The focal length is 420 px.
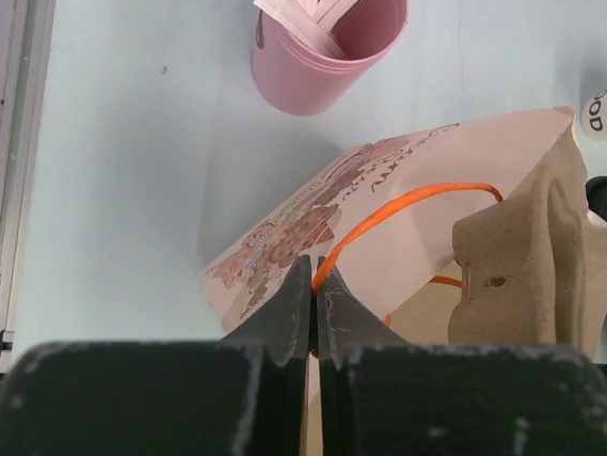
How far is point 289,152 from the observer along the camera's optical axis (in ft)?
1.45

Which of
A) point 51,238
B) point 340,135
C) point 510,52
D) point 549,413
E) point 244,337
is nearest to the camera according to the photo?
point 549,413

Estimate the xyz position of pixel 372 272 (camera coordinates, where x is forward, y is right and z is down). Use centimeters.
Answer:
(19.6, 3.3, 2.1)

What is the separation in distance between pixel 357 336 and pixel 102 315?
0.39 metres

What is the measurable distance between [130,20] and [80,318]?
29.4 cm

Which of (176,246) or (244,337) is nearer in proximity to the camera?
(244,337)

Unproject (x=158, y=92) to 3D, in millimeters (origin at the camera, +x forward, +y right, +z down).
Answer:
(414, -144, -136)

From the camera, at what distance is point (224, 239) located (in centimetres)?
42.8

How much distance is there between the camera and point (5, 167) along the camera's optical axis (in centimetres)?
41.8

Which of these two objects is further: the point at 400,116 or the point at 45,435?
the point at 400,116

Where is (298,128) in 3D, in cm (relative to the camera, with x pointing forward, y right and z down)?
(44.3, -0.5, -10.8)

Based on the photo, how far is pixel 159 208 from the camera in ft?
1.36

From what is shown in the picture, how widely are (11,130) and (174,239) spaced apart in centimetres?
19.4

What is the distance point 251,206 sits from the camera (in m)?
0.43

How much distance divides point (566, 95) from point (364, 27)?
1.070ft

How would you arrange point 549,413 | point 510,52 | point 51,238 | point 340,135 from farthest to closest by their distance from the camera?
point 510,52
point 340,135
point 51,238
point 549,413

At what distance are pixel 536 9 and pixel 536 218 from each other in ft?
1.60

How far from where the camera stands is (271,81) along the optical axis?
38.6 cm

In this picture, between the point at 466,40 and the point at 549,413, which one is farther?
the point at 466,40

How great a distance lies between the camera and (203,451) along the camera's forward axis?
2.9cm

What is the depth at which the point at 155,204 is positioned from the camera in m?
0.41

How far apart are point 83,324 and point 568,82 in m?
0.63

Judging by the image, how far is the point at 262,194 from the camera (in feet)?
1.43
